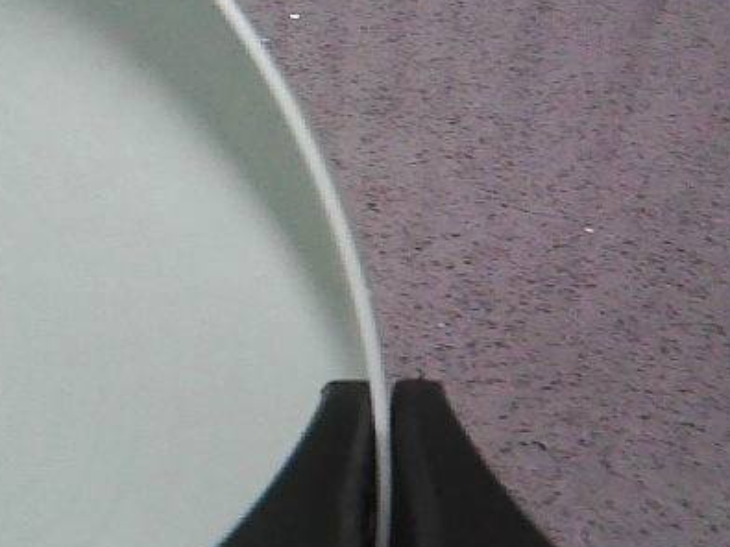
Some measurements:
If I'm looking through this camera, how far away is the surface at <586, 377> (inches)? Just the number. 14.0
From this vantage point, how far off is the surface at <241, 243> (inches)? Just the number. 5.4
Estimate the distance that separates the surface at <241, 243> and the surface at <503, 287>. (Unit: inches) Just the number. 10.1
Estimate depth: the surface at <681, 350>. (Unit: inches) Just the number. 14.5
